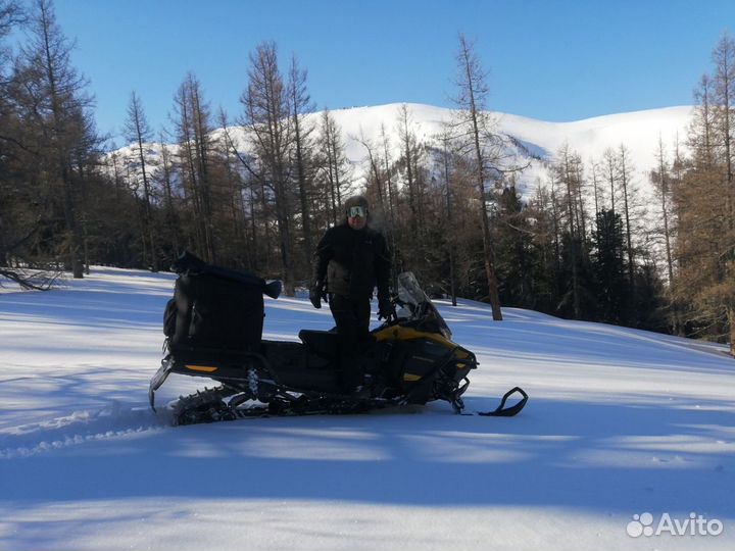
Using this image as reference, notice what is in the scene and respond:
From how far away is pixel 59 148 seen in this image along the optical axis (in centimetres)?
1991

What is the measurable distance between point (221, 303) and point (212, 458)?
1.11 meters

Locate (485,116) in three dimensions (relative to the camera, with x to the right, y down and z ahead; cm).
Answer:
(471, -634, 2134)

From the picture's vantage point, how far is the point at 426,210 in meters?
42.5

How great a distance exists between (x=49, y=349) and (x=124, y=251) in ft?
158

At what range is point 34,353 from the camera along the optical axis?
7.14 metres

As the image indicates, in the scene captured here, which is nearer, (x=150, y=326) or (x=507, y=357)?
(x=507, y=357)

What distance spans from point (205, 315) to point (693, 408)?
4268 mm

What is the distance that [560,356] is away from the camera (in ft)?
36.1

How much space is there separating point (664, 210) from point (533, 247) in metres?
10.3

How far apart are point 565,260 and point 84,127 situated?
39374mm

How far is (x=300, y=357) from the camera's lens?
4.29m

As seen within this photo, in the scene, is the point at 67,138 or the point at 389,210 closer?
the point at 67,138

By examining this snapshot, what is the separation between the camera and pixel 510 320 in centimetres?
2169

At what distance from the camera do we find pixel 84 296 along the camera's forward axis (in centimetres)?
1677

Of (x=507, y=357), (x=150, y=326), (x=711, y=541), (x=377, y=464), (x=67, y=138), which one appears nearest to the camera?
(x=711, y=541)

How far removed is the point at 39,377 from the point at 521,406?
15.3 feet

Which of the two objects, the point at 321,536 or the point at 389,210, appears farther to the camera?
the point at 389,210

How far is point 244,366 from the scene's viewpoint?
3904 mm

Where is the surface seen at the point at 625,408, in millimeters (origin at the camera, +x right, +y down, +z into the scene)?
(2258, 1167, 4680)

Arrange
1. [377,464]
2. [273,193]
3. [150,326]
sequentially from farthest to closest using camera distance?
[273,193] → [150,326] → [377,464]

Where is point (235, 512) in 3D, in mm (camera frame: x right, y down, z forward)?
(-598, 1074, 2418)

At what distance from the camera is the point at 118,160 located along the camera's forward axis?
3916 cm
